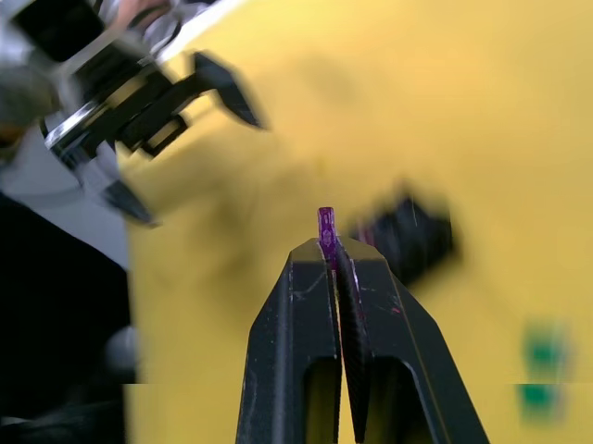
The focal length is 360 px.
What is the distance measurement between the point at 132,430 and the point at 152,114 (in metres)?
0.207

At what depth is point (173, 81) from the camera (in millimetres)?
237

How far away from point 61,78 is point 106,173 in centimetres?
6.2

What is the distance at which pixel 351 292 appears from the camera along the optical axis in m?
0.071

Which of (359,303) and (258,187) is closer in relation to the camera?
(359,303)

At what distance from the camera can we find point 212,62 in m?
0.221

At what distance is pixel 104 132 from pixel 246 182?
12.2 centimetres

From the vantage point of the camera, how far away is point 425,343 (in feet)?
0.203

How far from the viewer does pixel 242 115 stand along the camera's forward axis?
0.204 m

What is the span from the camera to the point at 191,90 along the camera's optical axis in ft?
0.792

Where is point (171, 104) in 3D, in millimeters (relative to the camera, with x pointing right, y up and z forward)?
(-83, 76, 238)

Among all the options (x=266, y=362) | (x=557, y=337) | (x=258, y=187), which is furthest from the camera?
(x=258, y=187)

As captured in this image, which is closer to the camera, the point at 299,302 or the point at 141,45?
the point at 299,302

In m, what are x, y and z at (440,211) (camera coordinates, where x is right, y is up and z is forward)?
(0.081, 0.005, 0.208)

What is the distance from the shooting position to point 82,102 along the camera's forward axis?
0.209 m

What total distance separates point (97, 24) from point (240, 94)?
3.68 inches

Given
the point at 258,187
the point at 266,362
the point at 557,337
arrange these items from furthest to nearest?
the point at 258,187
the point at 557,337
the point at 266,362

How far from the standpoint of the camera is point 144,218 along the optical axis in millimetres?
210

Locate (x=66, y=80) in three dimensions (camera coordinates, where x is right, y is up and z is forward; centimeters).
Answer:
(-13.0, 7.8, 20.0)

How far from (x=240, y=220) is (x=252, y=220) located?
0.037ft

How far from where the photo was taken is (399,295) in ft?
0.227

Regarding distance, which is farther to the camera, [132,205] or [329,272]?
[132,205]

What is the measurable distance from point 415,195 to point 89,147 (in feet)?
0.629
